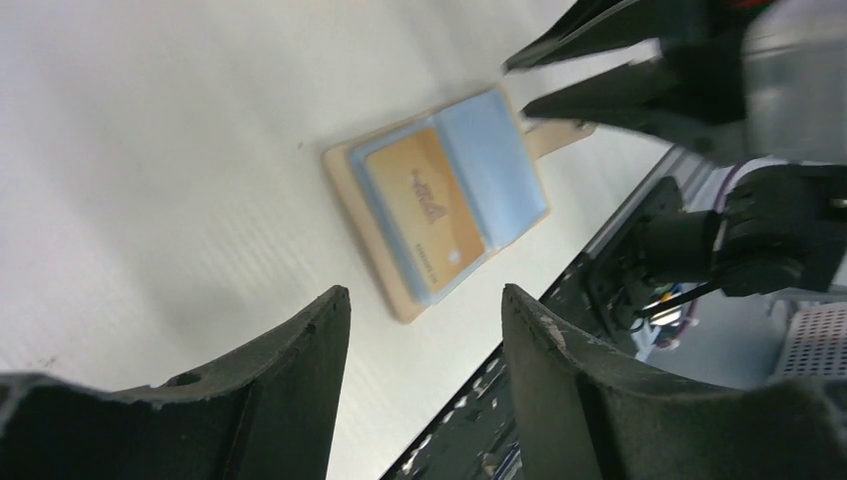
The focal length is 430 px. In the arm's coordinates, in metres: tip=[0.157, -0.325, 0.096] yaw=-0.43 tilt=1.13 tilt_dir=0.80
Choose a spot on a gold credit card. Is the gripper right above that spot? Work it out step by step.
Gold credit card: at (410, 169)
Where the gripper would land: (324, 298)
Gap right in the image ≈ 0.039 m
Gap up in the image ≈ 0.068 m
Image right, in the arm's axes = (cos(yaw), sin(yaw)) = (cos(-0.43), sin(-0.43)) = (0.909, -0.417)
Image up, in the arm's axes = (-sin(yaw), cos(yaw)) = (0.417, 0.909)
Move = gap right * image right + gap up * image up = 0.039 * (0.909, -0.417) + 0.068 * (0.417, 0.909) = (0.064, 0.046) m
Target = tip + move = (0.157, -0.325) + (0.064, 0.046) = (0.221, -0.279) m
Length of the move = sqrt(0.064^2 + 0.046^2) = 0.079 m
Lined up (within 0.02 m)? 0.079 >= 0.02, so no
